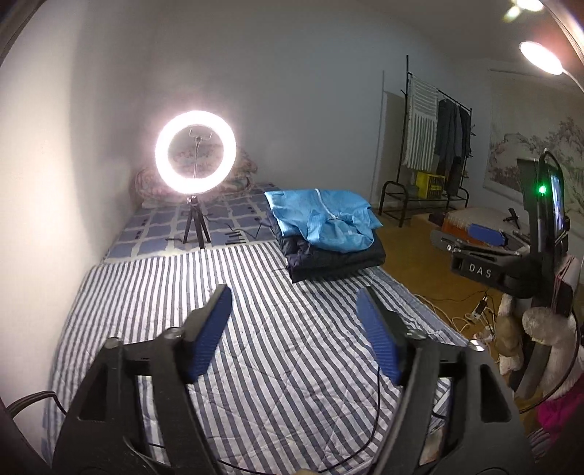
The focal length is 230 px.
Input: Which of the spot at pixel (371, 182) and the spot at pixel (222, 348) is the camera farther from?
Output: the spot at pixel (371, 182)
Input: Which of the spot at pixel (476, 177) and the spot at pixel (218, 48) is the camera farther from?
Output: the spot at pixel (476, 177)
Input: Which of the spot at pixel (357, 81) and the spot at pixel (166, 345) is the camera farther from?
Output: the spot at pixel (357, 81)
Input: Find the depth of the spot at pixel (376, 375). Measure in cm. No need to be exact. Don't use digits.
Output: thirty-five centimetres
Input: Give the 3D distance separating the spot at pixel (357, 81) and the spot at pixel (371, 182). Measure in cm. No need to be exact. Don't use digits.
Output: one hundred three centimetres
